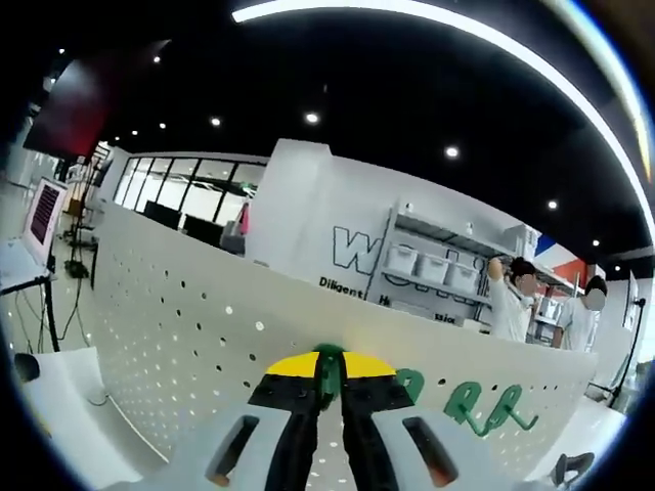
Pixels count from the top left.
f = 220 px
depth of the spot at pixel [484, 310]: 218 cm.
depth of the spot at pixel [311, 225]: 264 cm.
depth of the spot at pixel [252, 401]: 6 cm.
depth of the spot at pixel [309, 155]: 255 cm.
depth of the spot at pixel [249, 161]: 346 cm.
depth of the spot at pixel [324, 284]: 255 cm.
